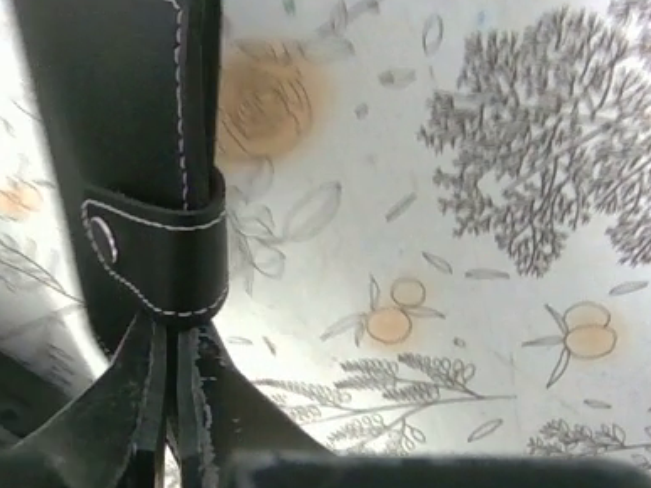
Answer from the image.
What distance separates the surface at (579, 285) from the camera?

approx. 7.4 in

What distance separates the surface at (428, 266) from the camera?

approx. 7.6 in

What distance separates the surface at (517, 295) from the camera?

approx. 7.5 in

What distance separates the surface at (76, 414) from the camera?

approx. 3.4 in

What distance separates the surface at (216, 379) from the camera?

approx. 4.0 in

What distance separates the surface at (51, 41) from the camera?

approx. 4.5 in

